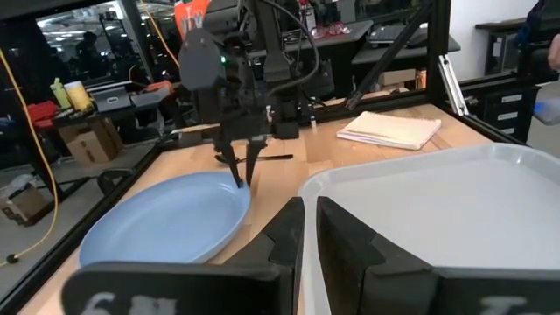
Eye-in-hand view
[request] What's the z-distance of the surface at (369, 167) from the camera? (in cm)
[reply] 48.1 centimeters
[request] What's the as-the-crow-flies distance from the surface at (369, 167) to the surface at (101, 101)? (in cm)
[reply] 223.4 centimeters
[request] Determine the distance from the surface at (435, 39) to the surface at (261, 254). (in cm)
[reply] 78.0 centimeters
